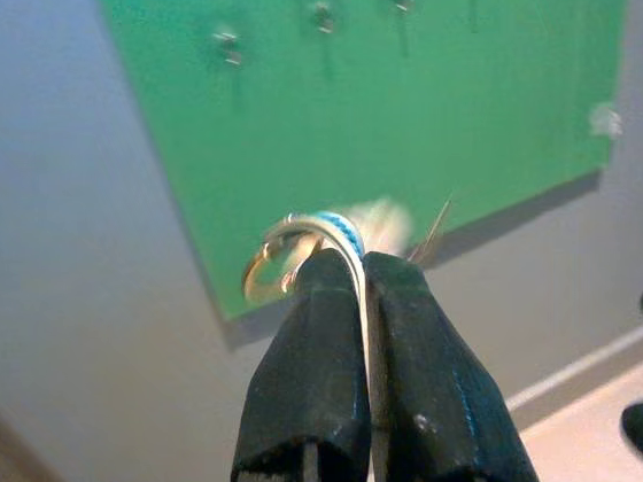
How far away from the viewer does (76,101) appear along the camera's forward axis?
40.6cm

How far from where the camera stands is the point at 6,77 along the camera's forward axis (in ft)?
1.25

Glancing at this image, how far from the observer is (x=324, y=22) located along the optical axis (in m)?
0.45

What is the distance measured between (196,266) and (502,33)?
43.6 centimetres

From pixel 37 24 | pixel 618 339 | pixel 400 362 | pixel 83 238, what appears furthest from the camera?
pixel 618 339

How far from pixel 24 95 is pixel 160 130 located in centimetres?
11.2

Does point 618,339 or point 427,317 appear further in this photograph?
point 618,339

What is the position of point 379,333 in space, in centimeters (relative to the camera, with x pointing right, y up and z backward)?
(0.9, -1.4, -7.2)

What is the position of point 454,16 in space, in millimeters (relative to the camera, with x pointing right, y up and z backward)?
(142, 241, -502)

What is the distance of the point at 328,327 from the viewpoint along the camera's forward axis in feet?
0.23

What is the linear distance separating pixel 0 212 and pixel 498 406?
0.48m

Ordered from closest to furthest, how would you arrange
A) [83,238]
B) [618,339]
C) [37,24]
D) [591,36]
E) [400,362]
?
[400,362] → [37,24] → [83,238] → [591,36] → [618,339]

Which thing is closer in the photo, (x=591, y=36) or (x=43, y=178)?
(x=43, y=178)

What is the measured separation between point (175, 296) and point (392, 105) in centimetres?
32.3

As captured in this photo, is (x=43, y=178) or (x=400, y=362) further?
(x=43, y=178)

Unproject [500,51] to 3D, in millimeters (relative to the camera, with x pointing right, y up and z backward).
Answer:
(206, 219, -539)

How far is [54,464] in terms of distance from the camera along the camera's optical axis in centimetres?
56.5

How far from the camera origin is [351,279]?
0.09 metres

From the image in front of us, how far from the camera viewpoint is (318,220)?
0.11 meters

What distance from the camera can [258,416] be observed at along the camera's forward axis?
2.41 inches

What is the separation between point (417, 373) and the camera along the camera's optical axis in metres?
0.06

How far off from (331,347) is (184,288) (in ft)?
1.60

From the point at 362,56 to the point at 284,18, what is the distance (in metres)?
0.09
